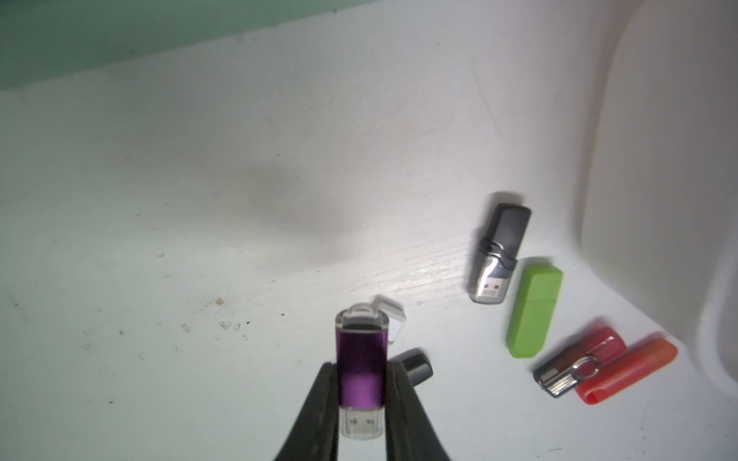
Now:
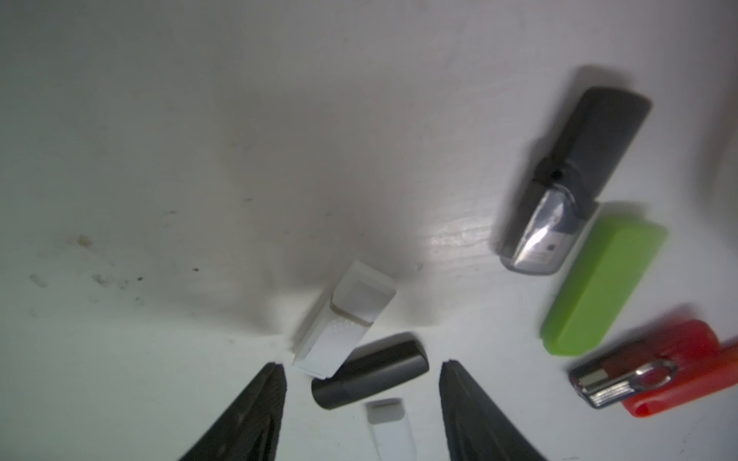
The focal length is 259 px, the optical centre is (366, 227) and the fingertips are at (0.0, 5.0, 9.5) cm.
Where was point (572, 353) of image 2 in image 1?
[528, 356]
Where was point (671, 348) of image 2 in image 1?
[593, 347]
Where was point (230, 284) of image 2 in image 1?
[303, 322]
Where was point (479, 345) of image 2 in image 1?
[466, 354]
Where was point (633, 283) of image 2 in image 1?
[551, 305]
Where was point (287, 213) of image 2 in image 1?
[340, 277]
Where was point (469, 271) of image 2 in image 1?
[451, 304]
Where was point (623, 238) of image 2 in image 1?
[537, 279]
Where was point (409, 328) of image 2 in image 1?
[417, 345]
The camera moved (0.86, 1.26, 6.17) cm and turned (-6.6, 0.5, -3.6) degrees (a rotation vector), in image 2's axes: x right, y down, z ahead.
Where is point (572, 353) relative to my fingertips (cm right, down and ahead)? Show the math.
Same point in image 1: (528, 356)
Lens distortion: small
With the camera's turn undone = (528, 356) rotated by (6.6, -0.5, 3.6) degrees = (510, 329)
Parallax in x = 510 - 572 = -62 px
Pixels from centre = 510 - 366 = 144 px
Depth = (focal length * move right - pixels from centre * move ahead) / parallax = (259 * 0.86 - 144 * 6.17) / (-62) = (222.74 - 888.48) / (-62) = -665.74 / (-62) = 10.7 cm
Right of the camera: about 8.5 cm
Down from the camera: about 4.9 cm
Offset = (right, down, depth) - fingertips = (8.5, 4.9, 10.7) - (0.0, 5.0, 9.5) = (8.5, -0.1, 1.2) cm
Between the fingers? no
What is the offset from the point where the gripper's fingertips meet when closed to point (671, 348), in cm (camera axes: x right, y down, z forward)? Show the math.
Same point in image 1: (593, 347)
Lens distortion: small
With the camera's turn undone = (593, 347) rotated by (6.6, -0.5, 3.6) degrees = (572, 325)
Parallax in x = 572 - 671 = -99 px
Pixels from centre = 572 - 366 = 206 px
Depth = (focal length * move right - pixels from centre * move ahead) / parallax = (259 * 0.86 - 206 * 6.17) / (-99) = (222.74 - 1271.02) / (-99) = -1048.28 / (-99) = 10.6 cm
Right of the camera: about 12.6 cm
Down from the camera: about 4.7 cm
Offset = (right, down, depth) - fingertips = (12.6, 4.7, 10.6) - (0.0, 5.0, 9.5) = (12.6, -0.3, 1.1) cm
Between the fingers? no
